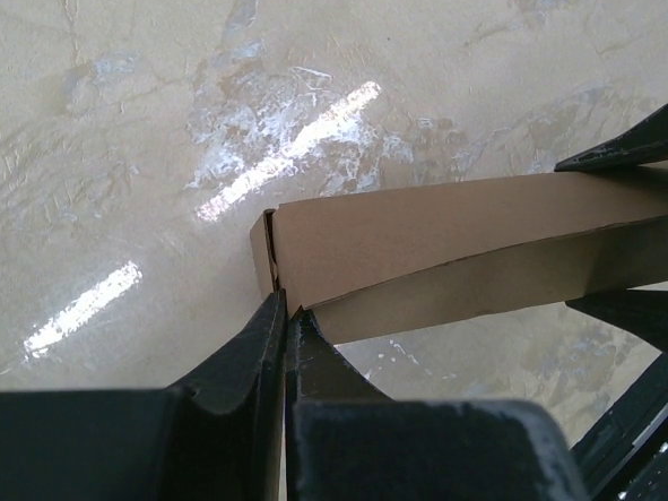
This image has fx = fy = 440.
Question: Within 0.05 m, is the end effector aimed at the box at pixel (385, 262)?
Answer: yes

